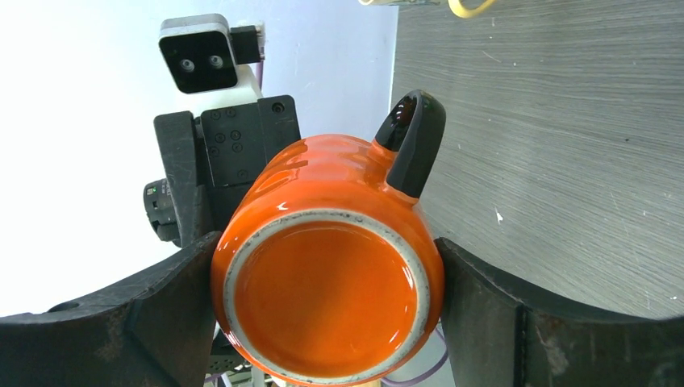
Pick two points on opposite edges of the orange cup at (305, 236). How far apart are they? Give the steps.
Real span ~ 6.8 cm
Edges: (223, 236), (433, 238)
Span in the image = sqrt((433 - 223)**2 + (238 - 236)**2) = 210 px
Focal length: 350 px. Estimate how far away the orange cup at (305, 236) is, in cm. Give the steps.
Distance from the camera = focal length * real span / span in the image = 350 * 6.8 / 210 = 11.3 cm
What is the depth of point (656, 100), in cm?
28.1
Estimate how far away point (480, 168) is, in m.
0.479
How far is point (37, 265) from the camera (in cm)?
67.3
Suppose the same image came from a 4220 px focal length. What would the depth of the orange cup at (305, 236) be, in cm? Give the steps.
Distance from the camera = focal length * real span / span in the image = 4220 * 6.8 / 210 = 136.6 cm
